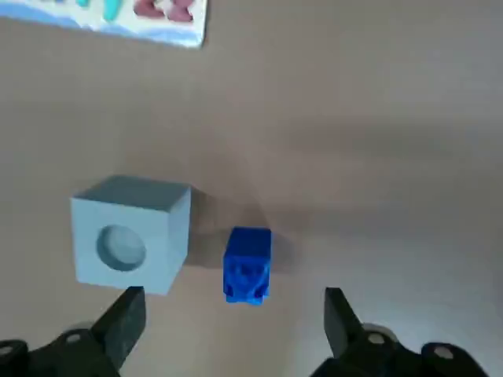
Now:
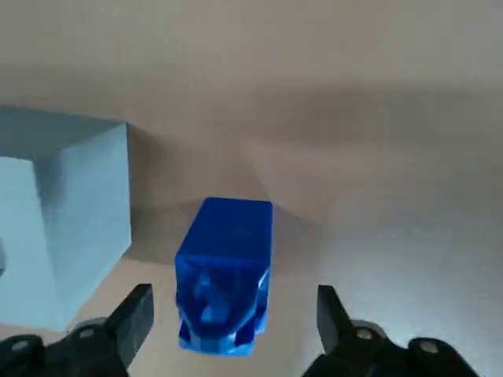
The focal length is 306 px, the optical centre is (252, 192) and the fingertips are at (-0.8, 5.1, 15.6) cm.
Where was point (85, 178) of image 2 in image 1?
[177, 218]
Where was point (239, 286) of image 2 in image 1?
[255, 271]
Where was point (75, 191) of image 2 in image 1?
[174, 225]
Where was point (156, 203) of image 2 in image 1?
[202, 230]
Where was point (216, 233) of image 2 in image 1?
[241, 246]
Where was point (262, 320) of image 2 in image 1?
[266, 290]
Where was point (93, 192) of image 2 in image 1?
[178, 225]
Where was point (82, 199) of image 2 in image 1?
[175, 229]
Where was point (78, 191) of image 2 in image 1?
[175, 225]
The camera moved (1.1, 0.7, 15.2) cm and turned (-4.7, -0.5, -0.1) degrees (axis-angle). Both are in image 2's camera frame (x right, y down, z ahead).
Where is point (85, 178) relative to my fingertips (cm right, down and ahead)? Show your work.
Match in image 1: (177, 218)
Lens distortion: small
Without the rotation = (177, 218) rotated by (4.7, 0.5, 0.1) degrees = (180, 193)
Disparity in x = 180 - 85 = 95 px
Pixels from centre = 180 - 252 = -72 px
Depth = (focal length * move right - pixels from centre * move ahead) / disparity = (306 * 1.1 - (-72) * 15.2) / 95 = (336.6 - (-1094.4)) / 95 = 1431 / 95 = 15.1 cm
Right of the camera = (x - centre x) * depth / focal length = (85 - 252) * 15.1 / 306 = -8.2 cm
Down from the camera = (y - centre y) * depth / focal length = (178 - 192) * 15.1 / 306 = -0.7 cm
From the fingertips = (right, down, depth) - fingertips = (-8.2, -0.7, 15.1) - (-0.8, 5.1, 15.6) = (-7.4, -5.8, -0.5) cm
Between the fingers? no
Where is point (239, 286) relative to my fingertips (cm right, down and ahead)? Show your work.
Match in image 1: (255, 271)
Lens distortion: small
Without the rotation = (255, 271) rotated by (4.7, 0.5, 0.1) degrees = (257, 245)
Disparity in y = 245 - 286 = -41 px
Pixels from centre = 245 - 192 = 53 px
Depth = (focal length * move down - pixels from centre * move ahead) / disparity = (306 * 0.7 - 53 * 15.2) / (-41) = (214.2 - 805.6) / (-41) = -591.4 / (-41) = 14.4 cm
Right of the camera = (x - centre x) * depth / focal length = (239 - 252) * 14.4 / 306 = -0.6 cm
Down from the camera = (y - centre y) * depth / focal length = (286 - 192) * 14.4 / 306 = 4.4 cm
From the fingertips = (right, down, depth) - fingertips = (-0.6, 4.4, 14.4) - (-0.8, 5.1, 15.6) = (0.2, -0.7, -1.2) cm
Between the fingers? yes
